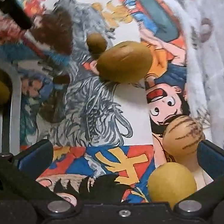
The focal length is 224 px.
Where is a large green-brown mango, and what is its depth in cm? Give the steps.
Position in the image: (124, 65)
Edges: (96, 62), (152, 62)
Apparent size = 152 − 96 = 56 px
Physical size ≈ 7.2 cm
Depth = focal length × physical size ÷ apparent size = 224 × 7.2 ÷ 56 = 28.8 cm
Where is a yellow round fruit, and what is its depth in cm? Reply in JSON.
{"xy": [172, 182], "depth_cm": 22.4}
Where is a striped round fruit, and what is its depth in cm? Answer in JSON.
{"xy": [183, 139], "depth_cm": 25.8}
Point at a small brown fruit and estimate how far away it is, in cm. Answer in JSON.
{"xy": [96, 43], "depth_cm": 29.7}
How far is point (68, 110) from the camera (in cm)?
26.0
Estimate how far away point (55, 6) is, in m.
0.305
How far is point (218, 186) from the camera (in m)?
0.064
